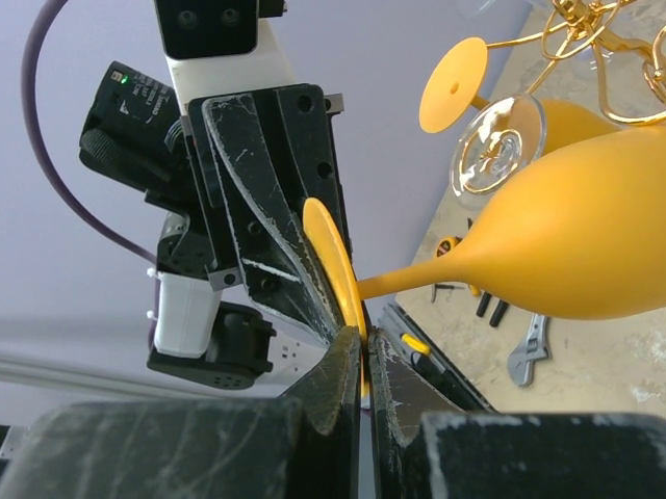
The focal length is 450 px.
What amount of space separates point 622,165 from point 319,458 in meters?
0.169

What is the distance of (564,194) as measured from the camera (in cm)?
16.2

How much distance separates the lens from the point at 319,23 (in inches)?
30.98

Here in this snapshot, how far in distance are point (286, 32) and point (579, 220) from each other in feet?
2.418

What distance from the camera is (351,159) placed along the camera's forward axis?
876mm

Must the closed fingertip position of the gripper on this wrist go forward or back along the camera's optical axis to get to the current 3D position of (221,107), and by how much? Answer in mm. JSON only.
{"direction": "forward", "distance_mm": 52}

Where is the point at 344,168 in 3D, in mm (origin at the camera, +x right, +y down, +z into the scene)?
(25, -156, 878)

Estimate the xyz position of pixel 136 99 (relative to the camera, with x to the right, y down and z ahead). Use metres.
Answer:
(-0.111, -0.086, 0.268)

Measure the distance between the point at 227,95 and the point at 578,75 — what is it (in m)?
0.689

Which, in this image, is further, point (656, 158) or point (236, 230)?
point (236, 230)

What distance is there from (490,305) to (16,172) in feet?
2.559

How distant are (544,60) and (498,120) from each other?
63.2 centimetres

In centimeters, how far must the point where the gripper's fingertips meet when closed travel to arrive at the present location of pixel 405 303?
80.5

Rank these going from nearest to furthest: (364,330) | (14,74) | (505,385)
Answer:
(364,330)
(505,385)
(14,74)

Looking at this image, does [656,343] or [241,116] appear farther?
[656,343]

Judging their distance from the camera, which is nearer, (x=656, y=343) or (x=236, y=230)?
(x=236, y=230)

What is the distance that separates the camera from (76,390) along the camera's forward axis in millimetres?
867

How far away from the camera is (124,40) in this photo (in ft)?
2.397

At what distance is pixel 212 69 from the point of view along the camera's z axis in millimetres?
212

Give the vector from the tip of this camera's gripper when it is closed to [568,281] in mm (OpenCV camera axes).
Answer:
(77, -16, 13)

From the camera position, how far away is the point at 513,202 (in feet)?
0.564

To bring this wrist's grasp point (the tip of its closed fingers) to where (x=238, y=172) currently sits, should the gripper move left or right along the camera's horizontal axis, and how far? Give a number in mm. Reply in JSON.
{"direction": "left", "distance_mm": 51}

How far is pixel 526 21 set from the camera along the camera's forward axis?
0.862m

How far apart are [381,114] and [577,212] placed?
0.746 metres

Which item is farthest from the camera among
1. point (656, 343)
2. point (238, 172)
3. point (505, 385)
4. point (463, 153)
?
point (505, 385)

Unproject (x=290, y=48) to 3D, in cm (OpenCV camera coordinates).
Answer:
(-7.1, -34.7, 78.9)

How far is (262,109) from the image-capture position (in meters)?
0.208
